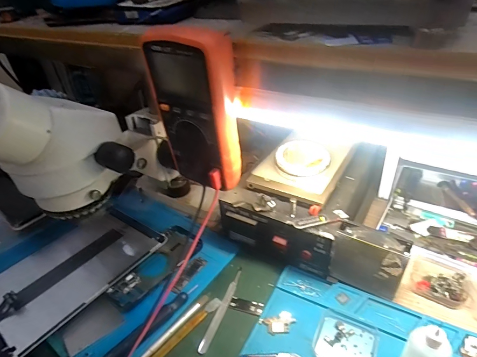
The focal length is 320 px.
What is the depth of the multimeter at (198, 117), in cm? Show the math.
Endpoints: (185, 26), (198, 183)
True size ~ 16.8 cm
Size in the image = sqrt((198 - 185)**2 + (183 - 26)**2) = 158 px
Distance = focal length * true size / size in the image = 320 * 16.8 / 158 = 34.0 cm
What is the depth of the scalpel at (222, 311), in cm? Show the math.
Endpoints: (241, 270), (199, 354)
True size ~ 12.1 cm
Size in the image = sqrt((241 - 199)**2 + (354 - 270)**2) = 94 px
Distance = focal length * true size / size in the image = 320 * 12.1 / 94 = 41.2 cm
